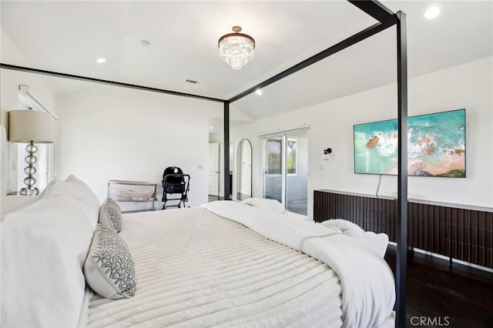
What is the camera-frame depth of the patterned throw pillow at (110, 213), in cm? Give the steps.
Edges: (110, 197), (110, 228)
True size across the view: about 22.3 cm
Size in the image = 228 - 197 = 31 px
Focal length: about 240 px
Distance = focal length * true size / size in the image = 240 * 22.3 / 31 = 172.6 cm
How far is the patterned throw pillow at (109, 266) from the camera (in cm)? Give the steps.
Edges: (110, 227), (110, 299)
True size across the view: about 27.6 cm
Size in the image = 299 - 227 = 72 px
Distance = focal length * true size / size in the image = 240 * 27.6 / 72 = 92.0 cm
